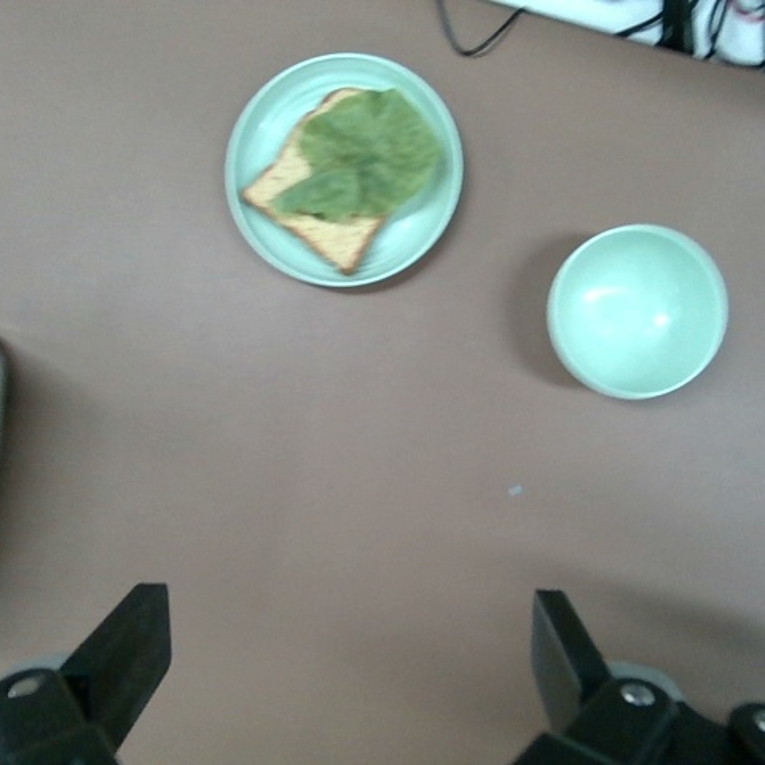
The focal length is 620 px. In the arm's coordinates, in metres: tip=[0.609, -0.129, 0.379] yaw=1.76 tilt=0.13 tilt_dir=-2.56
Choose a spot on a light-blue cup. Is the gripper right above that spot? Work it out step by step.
Light-blue cup: pixel (638, 306)
Where the gripper would land: (401, 472)
Offset right in the picture ≈ 0.204 m
Offset up in the picture ≈ 0.139 m
Picture right, in the arm's axes = (cos(yaw), sin(yaw)) = (cos(1.76), sin(1.76)) = (-0.188, 0.982)
Picture up, in the arm's axes = (-sin(yaw), cos(yaw)) = (-0.982, -0.188)
Move = offset right × picture right + offset up × picture up = 0.204 × (-0.188, 0.982) + 0.139 × (-0.982, -0.188) = (-0.175, 0.174) m
Target = tip + move = (0.609, -0.129) + (-0.175, 0.174) = (0.434, 0.045) m
Distance to move = √((-0.175)² + 0.174²) = 0.247 m
Lined up (within 0.02 m)? 0.247 ≥ 0.02, so no
